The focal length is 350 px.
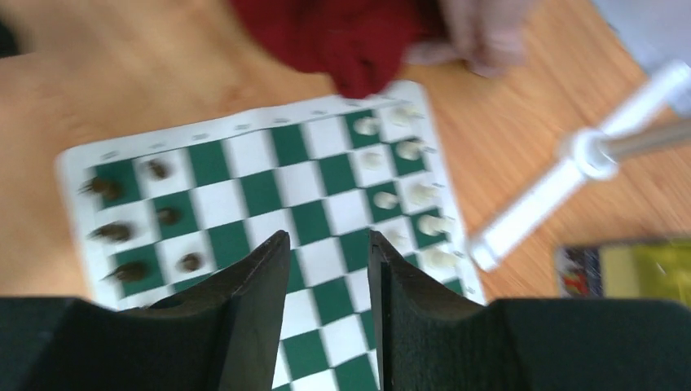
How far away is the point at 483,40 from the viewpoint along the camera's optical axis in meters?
0.26

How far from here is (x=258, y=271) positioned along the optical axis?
96 millimetres

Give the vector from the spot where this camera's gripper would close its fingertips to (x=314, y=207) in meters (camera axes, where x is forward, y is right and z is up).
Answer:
(0.176, -0.020, 0.007)

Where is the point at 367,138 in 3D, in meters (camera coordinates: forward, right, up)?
(0.344, 0.025, 0.054)

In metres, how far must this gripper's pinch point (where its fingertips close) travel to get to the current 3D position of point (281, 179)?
0.18

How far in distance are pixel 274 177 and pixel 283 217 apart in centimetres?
3.7

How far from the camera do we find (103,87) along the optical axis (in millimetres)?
297

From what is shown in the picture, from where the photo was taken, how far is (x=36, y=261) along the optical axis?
0.894 ft

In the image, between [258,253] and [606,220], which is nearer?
[258,253]

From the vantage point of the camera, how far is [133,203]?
29.2 cm

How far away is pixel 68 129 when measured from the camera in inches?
11.32

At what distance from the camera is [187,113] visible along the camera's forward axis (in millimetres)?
310

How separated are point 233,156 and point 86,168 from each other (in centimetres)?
11.7

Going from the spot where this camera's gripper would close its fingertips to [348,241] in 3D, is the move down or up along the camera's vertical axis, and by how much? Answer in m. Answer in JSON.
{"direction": "down", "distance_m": 0.025}

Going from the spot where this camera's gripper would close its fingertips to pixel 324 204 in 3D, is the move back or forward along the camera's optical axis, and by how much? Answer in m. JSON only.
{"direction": "forward", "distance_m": 0.179}

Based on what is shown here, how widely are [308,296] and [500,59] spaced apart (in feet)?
0.86

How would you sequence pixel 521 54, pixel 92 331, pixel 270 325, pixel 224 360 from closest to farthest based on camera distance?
pixel 92 331, pixel 224 360, pixel 270 325, pixel 521 54

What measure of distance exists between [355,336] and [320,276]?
0.209 ft

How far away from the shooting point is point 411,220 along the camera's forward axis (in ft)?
1.13

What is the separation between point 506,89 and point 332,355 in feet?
1.10

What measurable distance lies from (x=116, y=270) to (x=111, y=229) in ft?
0.11

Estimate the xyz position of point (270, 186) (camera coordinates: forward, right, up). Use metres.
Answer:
(0.318, -0.065, 0.007)

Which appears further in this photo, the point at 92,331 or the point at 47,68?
the point at 47,68

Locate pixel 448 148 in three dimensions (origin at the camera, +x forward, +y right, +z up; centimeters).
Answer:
(36.5, 11.1, 4.7)

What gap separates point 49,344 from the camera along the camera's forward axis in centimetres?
3.1

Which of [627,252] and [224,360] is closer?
[224,360]

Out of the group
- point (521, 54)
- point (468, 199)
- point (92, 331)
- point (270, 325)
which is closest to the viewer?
point (92, 331)
